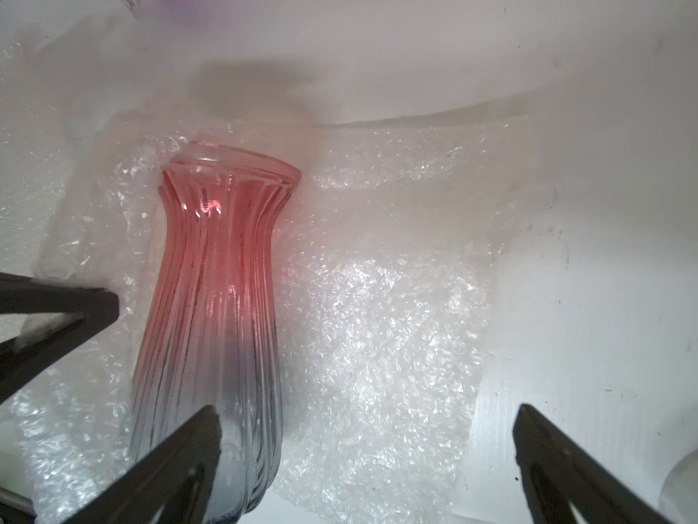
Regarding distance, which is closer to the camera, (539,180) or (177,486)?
(177,486)

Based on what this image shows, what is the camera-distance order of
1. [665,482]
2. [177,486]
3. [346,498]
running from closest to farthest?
1. [177,486]
2. [665,482]
3. [346,498]

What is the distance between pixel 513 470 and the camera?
19.4 centimetres

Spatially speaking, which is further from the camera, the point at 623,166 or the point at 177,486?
the point at 623,166

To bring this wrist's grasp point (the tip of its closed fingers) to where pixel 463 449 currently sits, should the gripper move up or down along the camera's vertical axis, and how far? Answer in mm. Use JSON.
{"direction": "down", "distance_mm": 72}

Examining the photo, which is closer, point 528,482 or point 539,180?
point 528,482

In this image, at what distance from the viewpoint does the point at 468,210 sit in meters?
0.196

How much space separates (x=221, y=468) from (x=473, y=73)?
0.914 feet

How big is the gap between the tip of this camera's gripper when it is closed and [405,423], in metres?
0.139

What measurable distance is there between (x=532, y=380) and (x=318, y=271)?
6.41 inches

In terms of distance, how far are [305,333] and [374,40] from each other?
0.212 meters

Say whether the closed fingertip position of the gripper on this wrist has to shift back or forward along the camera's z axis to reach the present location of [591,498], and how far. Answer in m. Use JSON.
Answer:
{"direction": "back", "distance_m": 0.032}

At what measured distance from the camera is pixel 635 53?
16.7 cm

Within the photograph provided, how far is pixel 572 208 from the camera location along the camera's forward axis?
179 mm

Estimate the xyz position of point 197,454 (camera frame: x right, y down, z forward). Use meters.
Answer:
(-0.044, 0.052, 0.087)

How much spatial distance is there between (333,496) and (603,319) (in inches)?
8.90

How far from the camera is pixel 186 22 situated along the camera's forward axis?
264 millimetres

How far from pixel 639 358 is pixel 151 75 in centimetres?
43.2

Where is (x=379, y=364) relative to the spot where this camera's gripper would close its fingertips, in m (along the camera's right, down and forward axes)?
(0.020, 0.021, 0.123)

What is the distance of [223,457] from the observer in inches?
6.88

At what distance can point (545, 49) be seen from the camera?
0.180 m

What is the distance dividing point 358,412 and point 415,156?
0.597 feet

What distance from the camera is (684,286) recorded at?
16.3 cm

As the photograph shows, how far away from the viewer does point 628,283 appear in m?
0.171

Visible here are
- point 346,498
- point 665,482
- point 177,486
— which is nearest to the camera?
point 177,486

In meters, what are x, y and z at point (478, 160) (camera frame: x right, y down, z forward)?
(0.087, -0.063, 0.194)

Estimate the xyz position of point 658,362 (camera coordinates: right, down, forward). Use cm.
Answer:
(18.3, 5.5, 16.8)
